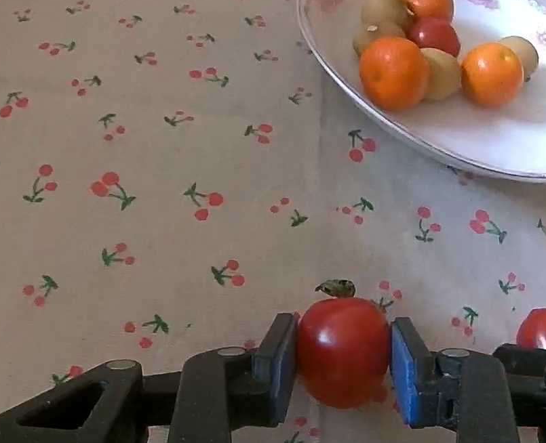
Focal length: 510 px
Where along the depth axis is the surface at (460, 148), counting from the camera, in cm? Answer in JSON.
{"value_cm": 22.8}
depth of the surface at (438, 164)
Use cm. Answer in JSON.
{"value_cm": 22.8}
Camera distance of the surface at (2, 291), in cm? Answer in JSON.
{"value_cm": 16.5}
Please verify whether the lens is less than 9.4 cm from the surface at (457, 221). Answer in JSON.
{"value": false}
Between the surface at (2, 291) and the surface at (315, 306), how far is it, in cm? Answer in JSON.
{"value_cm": 11.2}
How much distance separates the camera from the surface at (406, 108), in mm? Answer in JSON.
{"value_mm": 220}
